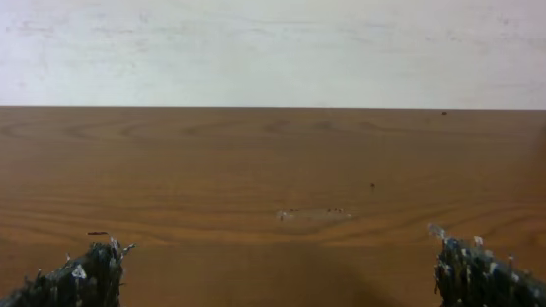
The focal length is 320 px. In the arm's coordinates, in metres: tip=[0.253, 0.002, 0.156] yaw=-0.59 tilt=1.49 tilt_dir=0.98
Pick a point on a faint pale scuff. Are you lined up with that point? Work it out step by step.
Faint pale scuff: pixel (309, 214)
Spot straight below the gripper: below the image
Gap right in the image ≈ 0.041 m
Gap up in the image ≈ 0.219 m
Image right, in the arm's axes = (cos(yaw), sin(yaw)) = (cos(-0.59), sin(-0.59)) = (0.831, -0.556)
Image up, in the arm's axes = (-sin(yaw), cos(yaw)) = (0.556, 0.831)
Move = gap right · image right + gap up · image up = 0.041 · (0.831, -0.556) + 0.219 · (0.556, 0.831) = (0.156, 0.159) m
New position = tip + move = (0.253, 0.002) + (0.156, 0.159) = (0.409, 0.161) m
Length of the move = √(0.156² + 0.159²) = 0.223 m
Lined up (within 0.02 m)? 0.223 ≥ 0.02, so no
